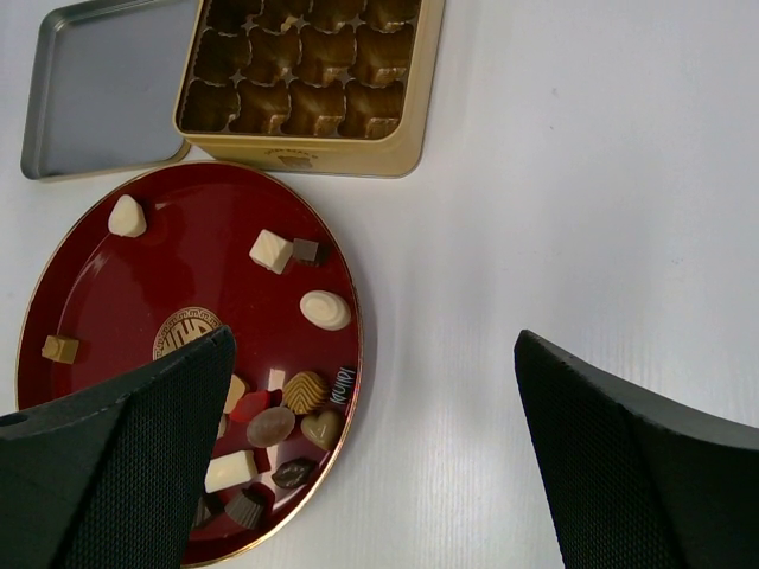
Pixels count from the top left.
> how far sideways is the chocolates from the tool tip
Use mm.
left 49 mm
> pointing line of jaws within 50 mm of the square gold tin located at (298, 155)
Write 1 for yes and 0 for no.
0
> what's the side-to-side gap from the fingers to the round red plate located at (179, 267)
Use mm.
left 166 mm
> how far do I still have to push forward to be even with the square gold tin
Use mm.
around 207 mm
